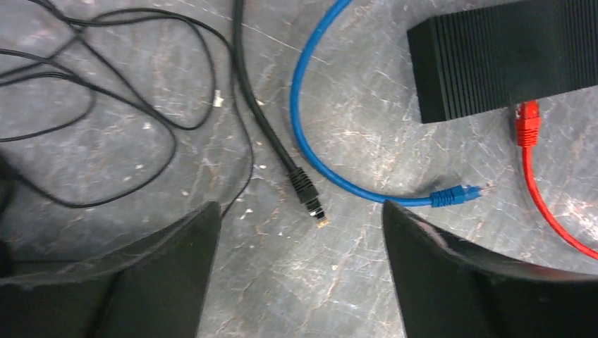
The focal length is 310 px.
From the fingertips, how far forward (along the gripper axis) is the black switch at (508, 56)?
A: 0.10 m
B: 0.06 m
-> A
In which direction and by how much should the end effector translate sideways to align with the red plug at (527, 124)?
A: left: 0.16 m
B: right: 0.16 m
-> B
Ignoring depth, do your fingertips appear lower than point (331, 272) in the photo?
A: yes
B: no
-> B
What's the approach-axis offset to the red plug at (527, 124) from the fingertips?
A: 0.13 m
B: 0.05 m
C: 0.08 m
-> C
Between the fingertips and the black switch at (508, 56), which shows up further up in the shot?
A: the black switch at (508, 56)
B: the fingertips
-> A
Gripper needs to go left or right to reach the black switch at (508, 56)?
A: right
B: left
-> A
